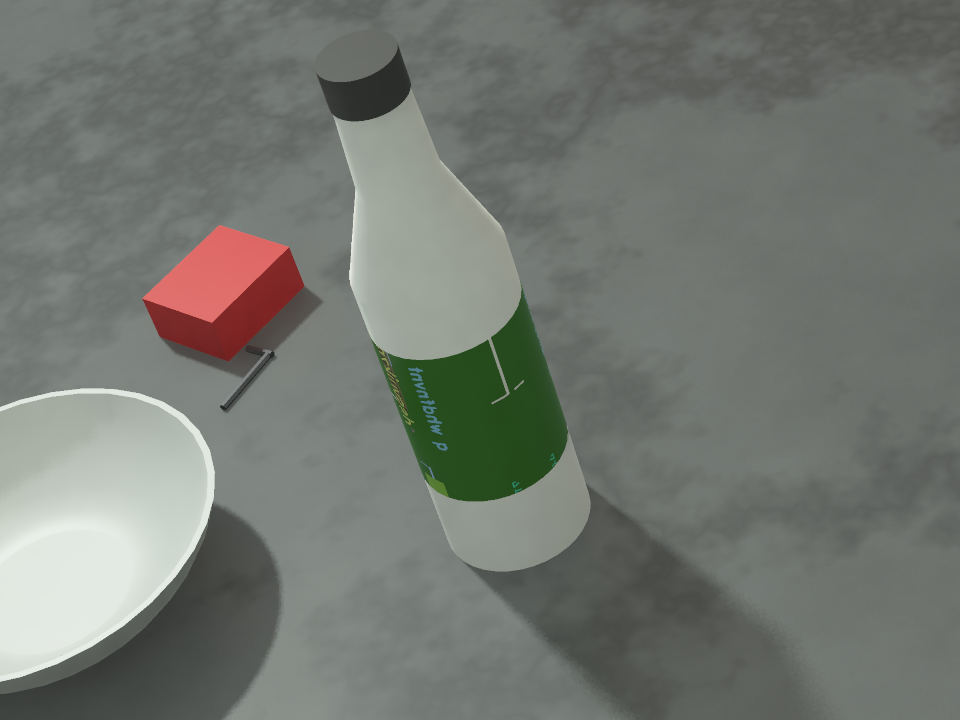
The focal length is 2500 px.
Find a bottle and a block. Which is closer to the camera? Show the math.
Bottle: pixel (450, 324), depth ≈ 90.5 cm
Block: pixel (223, 292), depth ≈ 113.2 cm
Comparison: 90.5 < 113.2
Closer to the camera: bottle
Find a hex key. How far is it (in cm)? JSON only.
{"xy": [250, 374], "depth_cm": 111.7}
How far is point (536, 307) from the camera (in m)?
1.105
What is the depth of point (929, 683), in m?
0.894
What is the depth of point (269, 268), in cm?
113.8
